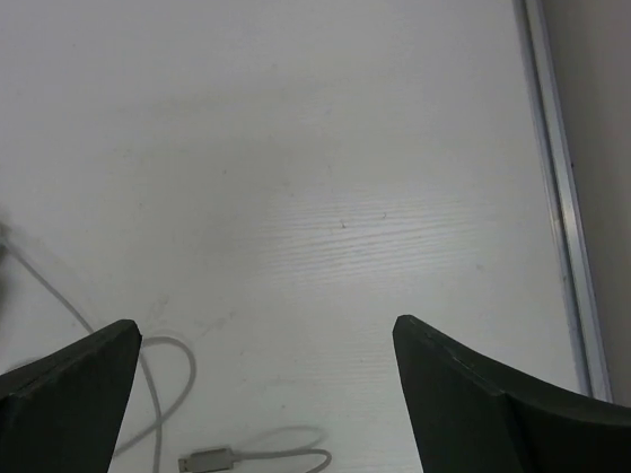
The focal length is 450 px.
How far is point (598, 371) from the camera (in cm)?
36.5
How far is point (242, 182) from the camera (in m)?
0.419
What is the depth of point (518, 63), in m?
0.406
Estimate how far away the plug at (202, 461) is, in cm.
40.3
